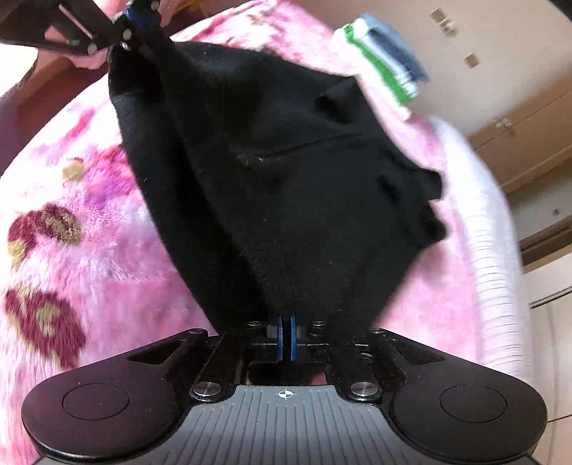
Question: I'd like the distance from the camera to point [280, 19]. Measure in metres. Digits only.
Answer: 0.469

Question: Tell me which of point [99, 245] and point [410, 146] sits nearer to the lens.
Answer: point [99, 245]

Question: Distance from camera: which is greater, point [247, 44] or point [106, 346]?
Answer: point [247, 44]

